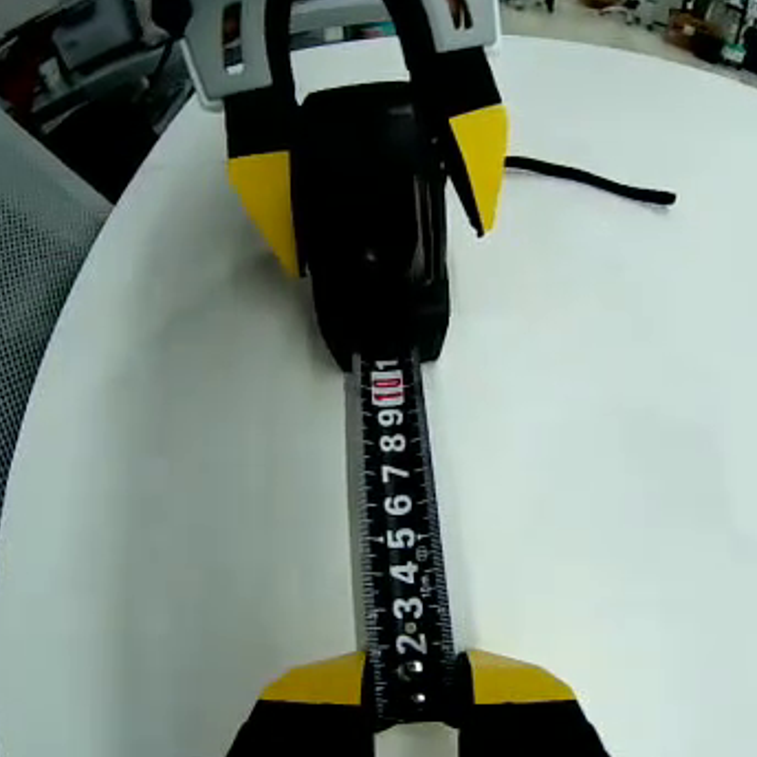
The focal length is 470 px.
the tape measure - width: 0.024 m.
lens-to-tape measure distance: 0.114 m.
